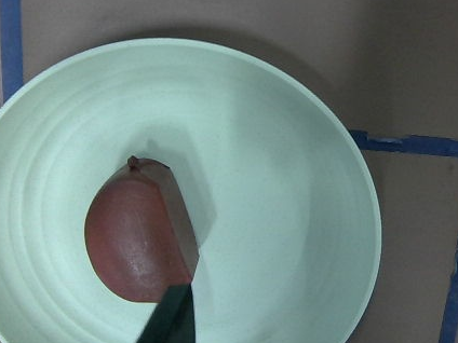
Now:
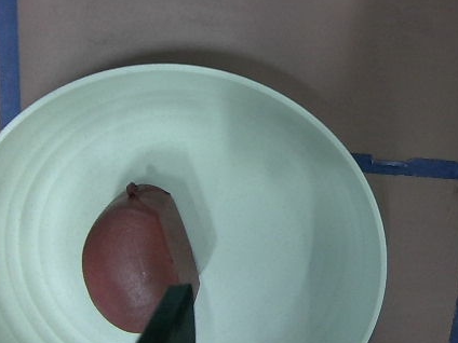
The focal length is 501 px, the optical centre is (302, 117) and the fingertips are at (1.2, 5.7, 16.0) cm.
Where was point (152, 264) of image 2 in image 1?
[154, 235]
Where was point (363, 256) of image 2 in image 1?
[358, 230]
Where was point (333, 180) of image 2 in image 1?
[329, 157]
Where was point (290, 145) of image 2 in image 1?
[288, 122]
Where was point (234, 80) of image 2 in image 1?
[234, 55]
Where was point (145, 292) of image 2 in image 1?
[146, 262]
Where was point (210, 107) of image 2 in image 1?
[209, 83]
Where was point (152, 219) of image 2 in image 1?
[153, 190]
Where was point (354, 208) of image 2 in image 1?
[350, 184]
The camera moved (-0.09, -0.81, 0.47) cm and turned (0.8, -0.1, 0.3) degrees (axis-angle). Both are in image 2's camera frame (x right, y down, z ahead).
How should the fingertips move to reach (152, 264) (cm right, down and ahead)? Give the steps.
Same point in image 1: (154, 235)
Lens distortion: small
Corrected for the turn = (154, 235) rotated by (-0.8, 0.1, -0.3) degrees = (155, 243)
Disparity in y = 243 - 264 = -21 px
Pixels from centre = 243 - 117 = 126 px
Depth = (focal length * move down - pixels from centre * move ahead) / disparity = (501 * (-0.81) - 126 * 0.47) / (-21) = (-405.81 - 59.22) / (-21) = -465.03 / (-21) = 22.1 cm
Right of the camera = (x - centre x) * depth / focal length = (152 - 302) * 22.1 / 501 = -6.6 cm
Down from the camera = (y - centre y) * depth / focal length = (264 - 117) * 22.1 / 501 = 6.5 cm
From the fingertips = (right, down, depth) - fingertips = (-6.6, 6.5, 22.1) - (1.2, 5.7, 16.0) = (-7.8, 0.8, 6.1) cm
Between the fingers? no
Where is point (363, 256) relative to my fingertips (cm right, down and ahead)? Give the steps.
Same point in image 1: (358, 230)
Lens distortion: small
Corrected for the turn = (358, 230) rotated by (-0.8, 0.1, -0.3) degrees = (360, 237)
Disparity in y = 237 - 256 = -19 px
Pixels from centre = 237 - 117 = 120 px
Depth = (focal length * move down - pixels from centre * move ahead) / disparity = (501 * (-0.81) - 120 * 0.47) / (-19) = (-405.81 - 56.4) / (-19) = -462.21 / (-19) = 24.3 cm
Right of the camera = (x - centre x) * depth / focal length = (363 - 302) * 24.3 / 501 = 3.0 cm
Down from the camera = (y - centre y) * depth / focal length = (256 - 117) * 24.3 / 501 = 6.7 cm
From the fingertips = (right, down, depth) - fingertips = (3.0, 6.7, 24.3) - (1.2, 5.7, 16.0) = (1.8, 1.0, 8.3) cm
Between the fingers? no
